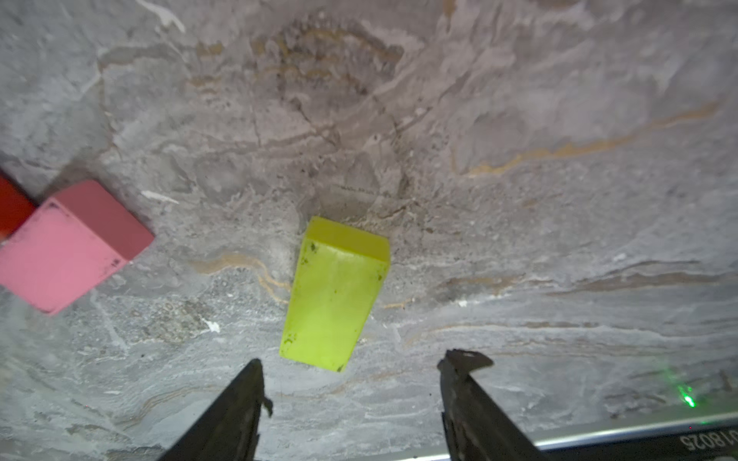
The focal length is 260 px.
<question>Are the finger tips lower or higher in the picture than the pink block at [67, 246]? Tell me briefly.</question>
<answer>In the picture, the finger tips appear lower than the pink block at [67, 246].</answer>
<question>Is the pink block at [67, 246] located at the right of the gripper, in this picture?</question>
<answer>No.</answer>
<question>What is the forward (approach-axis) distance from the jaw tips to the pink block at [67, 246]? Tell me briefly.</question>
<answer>1.4cm more.</answer>
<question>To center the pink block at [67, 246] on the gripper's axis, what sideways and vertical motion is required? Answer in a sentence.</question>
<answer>It's 10.0cm to the left and 4.2cm up in the gripper's frame.</answer>
